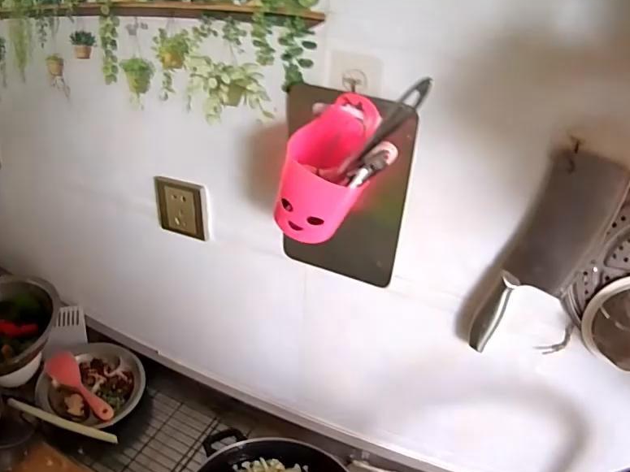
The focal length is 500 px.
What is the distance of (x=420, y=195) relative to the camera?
0.547 m

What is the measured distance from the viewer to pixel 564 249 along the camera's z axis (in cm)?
49.1

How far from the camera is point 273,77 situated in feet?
1.806

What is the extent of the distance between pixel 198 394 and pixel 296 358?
0.246 meters

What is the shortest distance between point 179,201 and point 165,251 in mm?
112

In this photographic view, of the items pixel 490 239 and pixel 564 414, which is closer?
pixel 490 239

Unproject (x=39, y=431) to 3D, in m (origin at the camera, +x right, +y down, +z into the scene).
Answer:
(-0.511, 0.350, 0.767)

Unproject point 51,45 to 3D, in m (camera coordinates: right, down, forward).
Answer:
(-0.415, -0.303, 0.667)

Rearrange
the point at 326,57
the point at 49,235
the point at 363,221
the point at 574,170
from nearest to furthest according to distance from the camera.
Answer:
the point at 574,170
the point at 326,57
the point at 363,221
the point at 49,235

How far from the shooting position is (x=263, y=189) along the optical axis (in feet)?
2.072

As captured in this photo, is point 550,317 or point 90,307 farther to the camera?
point 90,307

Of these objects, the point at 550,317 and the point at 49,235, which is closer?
the point at 550,317

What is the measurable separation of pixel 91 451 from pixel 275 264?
0.473 meters

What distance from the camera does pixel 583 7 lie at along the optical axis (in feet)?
1.240

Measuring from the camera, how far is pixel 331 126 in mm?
506

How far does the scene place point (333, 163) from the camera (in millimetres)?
516

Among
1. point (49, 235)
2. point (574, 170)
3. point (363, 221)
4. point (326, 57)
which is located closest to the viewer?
point (574, 170)

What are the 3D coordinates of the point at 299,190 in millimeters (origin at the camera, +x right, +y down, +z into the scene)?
(-16, -47, 514)

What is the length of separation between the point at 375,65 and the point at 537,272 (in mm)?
283

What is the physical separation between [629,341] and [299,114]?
1.476 ft

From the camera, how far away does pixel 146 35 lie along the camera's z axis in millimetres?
592

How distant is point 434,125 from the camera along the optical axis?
0.507 m

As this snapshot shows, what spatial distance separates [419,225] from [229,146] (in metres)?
0.255
